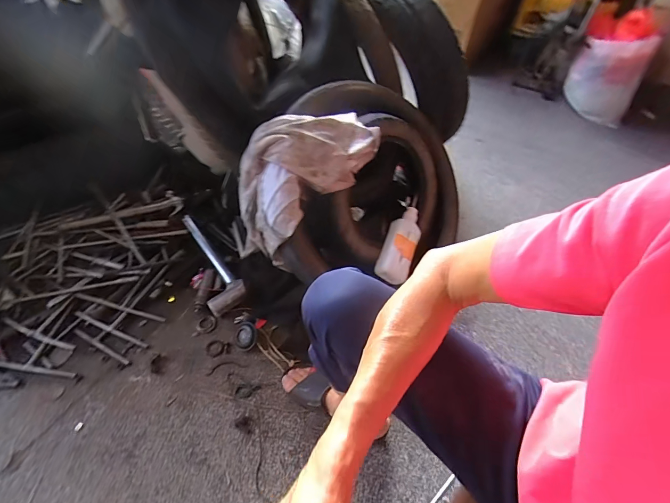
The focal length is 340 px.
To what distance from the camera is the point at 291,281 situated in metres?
0.794

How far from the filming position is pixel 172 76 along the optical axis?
65.6cm

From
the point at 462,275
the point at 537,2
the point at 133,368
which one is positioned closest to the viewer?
the point at 462,275

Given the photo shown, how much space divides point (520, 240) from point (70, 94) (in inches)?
41.71

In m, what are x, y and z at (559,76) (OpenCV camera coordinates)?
(1.437, -1.120, 2.199)

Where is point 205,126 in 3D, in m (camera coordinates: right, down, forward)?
(-0.277, -0.268, 0.734)

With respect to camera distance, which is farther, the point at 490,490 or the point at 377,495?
the point at 377,495

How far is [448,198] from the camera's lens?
3.550 ft

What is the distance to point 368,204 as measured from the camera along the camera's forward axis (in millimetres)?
1014

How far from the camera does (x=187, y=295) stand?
2.862 ft

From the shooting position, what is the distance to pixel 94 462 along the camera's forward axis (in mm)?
631

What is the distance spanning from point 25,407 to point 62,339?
140 millimetres

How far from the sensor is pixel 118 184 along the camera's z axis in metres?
1.007

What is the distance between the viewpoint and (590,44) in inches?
73.90

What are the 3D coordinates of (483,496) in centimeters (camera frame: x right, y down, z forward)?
(16.5, 27.2, 38.1)

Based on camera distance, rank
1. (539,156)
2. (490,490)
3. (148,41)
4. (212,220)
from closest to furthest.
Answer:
1. (490,490)
2. (148,41)
3. (212,220)
4. (539,156)

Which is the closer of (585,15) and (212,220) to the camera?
(212,220)

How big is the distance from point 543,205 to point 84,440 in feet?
5.030

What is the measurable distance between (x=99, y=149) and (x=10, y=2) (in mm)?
334

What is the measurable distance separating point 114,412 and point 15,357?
10.32 inches

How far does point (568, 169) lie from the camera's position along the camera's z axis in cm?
153.2

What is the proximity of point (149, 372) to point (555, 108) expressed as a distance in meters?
2.438

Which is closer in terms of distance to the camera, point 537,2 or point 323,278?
point 323,278
